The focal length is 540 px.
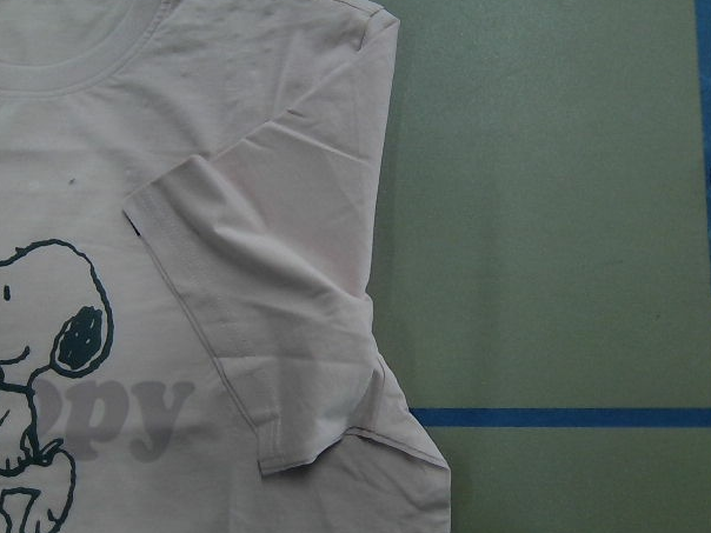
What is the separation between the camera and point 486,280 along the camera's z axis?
0.970 feet

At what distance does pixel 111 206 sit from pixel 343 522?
0.717 ft

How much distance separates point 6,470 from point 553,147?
13.87 inches

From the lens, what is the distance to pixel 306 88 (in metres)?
0.311

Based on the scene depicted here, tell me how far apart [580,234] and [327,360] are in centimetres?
15.2

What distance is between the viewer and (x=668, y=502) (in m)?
0.280

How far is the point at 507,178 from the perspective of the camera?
299mm

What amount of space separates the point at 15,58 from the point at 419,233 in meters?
0.264

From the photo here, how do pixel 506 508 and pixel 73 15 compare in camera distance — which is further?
pixel 73 15

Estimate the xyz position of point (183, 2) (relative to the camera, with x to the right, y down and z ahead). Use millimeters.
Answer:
(-102, -156, 320)

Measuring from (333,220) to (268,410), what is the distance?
10.8 centimetres

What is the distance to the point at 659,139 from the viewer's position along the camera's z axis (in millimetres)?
295

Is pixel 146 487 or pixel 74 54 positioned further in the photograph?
pixel 74 54

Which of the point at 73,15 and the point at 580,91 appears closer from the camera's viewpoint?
the point at 580,91

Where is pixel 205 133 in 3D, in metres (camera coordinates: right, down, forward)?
(-0.086, -0.077, 0.312)

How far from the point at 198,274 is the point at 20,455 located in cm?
14.2

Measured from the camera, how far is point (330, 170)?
305 mm

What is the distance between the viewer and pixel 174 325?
0.303m

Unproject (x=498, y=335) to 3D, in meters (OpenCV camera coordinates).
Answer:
(0.077, 0.037, 0.293)

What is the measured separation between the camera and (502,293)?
0.966 ft

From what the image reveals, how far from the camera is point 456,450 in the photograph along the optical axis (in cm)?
29.0
